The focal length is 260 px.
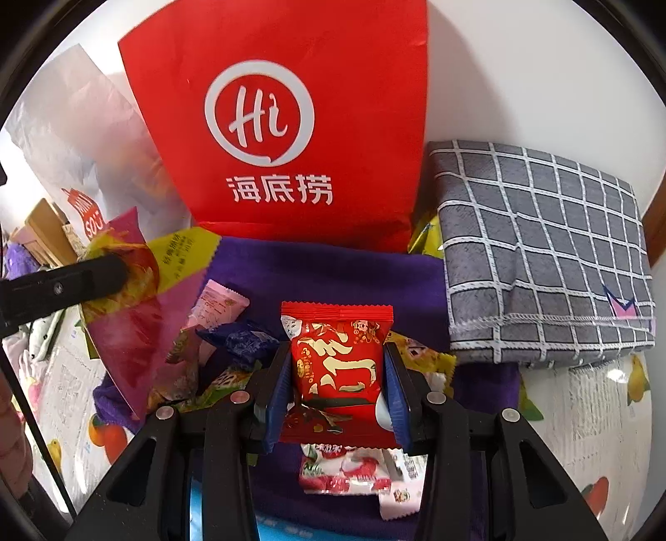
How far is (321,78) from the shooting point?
11.6 centimetres

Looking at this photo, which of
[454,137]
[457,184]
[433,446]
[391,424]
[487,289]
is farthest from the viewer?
[454,137]

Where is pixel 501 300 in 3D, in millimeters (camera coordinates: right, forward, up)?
(114, 153, -12)

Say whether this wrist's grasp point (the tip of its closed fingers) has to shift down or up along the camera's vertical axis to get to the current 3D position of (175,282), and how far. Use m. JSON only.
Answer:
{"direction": "up", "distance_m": 0.037}

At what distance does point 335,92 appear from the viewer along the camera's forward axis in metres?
0.123

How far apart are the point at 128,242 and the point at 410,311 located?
0.673 feet

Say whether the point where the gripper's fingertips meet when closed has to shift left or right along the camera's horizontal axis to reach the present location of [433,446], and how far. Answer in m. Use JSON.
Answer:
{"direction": "right", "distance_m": 0.027}

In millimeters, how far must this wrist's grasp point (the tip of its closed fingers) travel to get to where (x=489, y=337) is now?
99

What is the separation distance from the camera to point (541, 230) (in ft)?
0.607

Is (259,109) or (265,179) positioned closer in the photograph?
(259,109)

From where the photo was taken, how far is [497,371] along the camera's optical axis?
14.6 cm

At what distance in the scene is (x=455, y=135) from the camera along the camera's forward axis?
0.745 ft

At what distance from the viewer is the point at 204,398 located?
13.9 cm

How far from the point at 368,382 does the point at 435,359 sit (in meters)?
0.050

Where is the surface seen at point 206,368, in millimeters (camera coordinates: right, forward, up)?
(-114, 194, -74)

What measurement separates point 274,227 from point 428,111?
0.201 metres

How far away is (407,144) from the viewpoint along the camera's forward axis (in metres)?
0.146

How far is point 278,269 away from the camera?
0.783 ft

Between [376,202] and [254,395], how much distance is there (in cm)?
16.0

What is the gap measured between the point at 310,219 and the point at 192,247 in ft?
0.386

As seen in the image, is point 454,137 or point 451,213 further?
point 454,137

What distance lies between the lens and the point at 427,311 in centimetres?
20.1

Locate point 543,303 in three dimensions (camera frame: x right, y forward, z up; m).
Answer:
(0.158, 0.150, -0.016)

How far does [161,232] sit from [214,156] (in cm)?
13.8

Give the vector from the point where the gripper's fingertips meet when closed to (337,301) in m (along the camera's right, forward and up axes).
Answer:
(-0.002, 0.094, 0.021)

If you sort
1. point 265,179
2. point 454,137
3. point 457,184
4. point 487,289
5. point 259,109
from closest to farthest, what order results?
point 259,109 < point 487,289 < point 265,179 < point 457,184 < point 454,137

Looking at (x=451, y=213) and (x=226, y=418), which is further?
(x=451, y=213)
